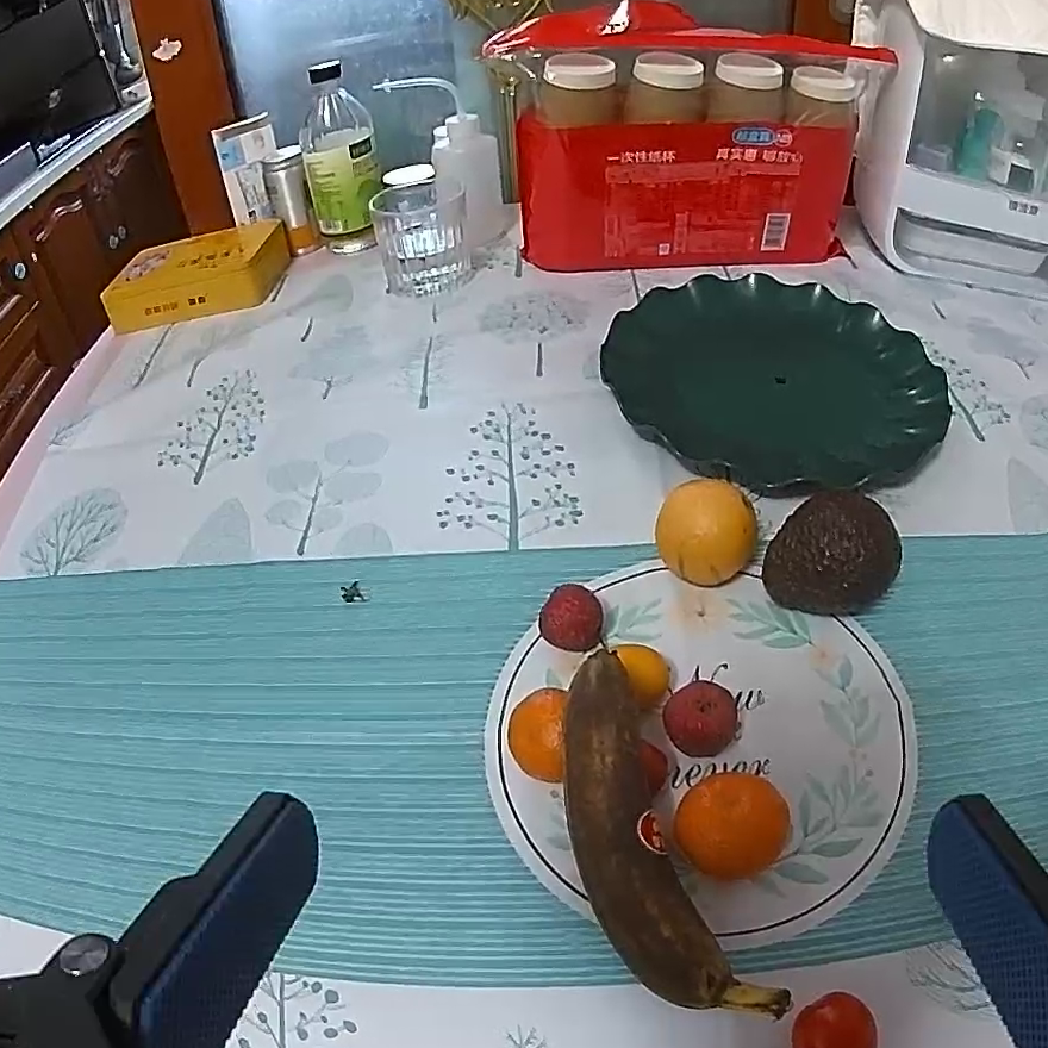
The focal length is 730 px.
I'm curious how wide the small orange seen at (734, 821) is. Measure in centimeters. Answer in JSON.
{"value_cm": 4.7}
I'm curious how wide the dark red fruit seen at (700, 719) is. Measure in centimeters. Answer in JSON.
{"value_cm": 3.3}
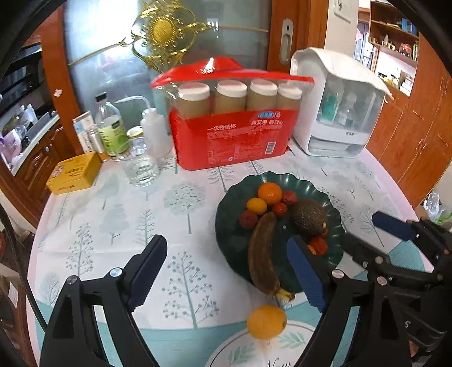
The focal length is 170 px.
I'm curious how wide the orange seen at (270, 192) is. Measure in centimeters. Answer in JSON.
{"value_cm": 4.7}
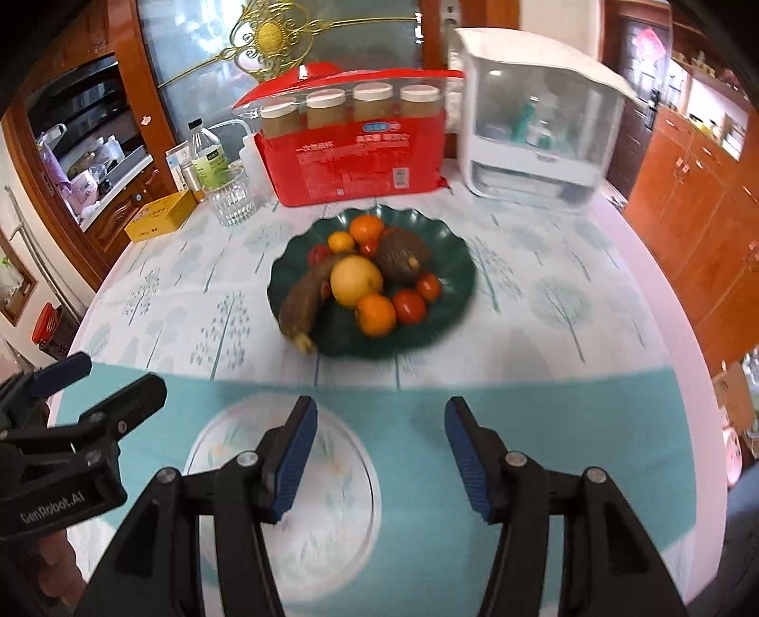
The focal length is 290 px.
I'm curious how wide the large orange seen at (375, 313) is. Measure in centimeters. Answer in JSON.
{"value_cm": 3.8}
